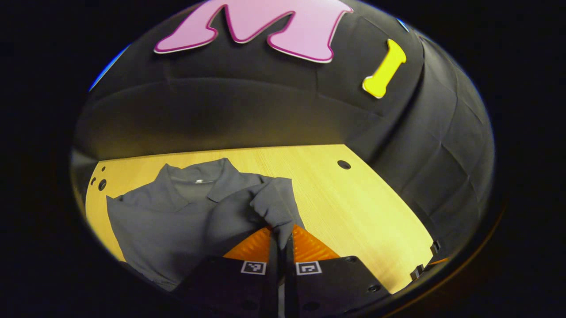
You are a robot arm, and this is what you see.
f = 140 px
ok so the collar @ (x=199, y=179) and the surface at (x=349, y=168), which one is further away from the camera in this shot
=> the surface at (x=349, y=168)
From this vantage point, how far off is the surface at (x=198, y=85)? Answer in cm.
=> 19.2 cm
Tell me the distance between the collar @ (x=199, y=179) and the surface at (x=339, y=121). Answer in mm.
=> 459 mm
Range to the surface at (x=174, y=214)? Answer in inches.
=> 7.8 in
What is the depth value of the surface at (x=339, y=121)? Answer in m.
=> 0.427 m
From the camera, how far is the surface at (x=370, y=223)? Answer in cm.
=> 27.9 cm
